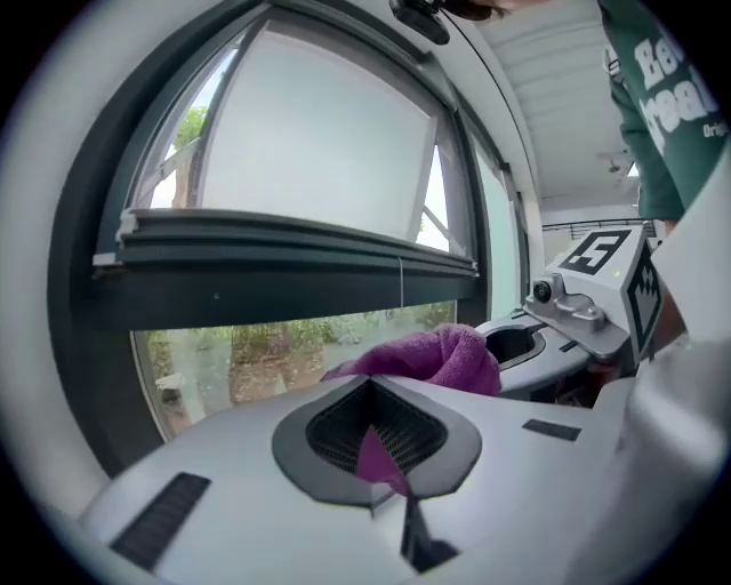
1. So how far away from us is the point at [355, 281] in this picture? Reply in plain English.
26.2 cm.
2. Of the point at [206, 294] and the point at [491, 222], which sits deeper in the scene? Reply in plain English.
The point at [491, 222] is further away.
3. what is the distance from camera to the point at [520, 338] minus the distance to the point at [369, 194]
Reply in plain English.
Roughly -35.1 cm.
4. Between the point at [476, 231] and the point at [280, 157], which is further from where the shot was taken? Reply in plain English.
The point at [476, 231] is farther.
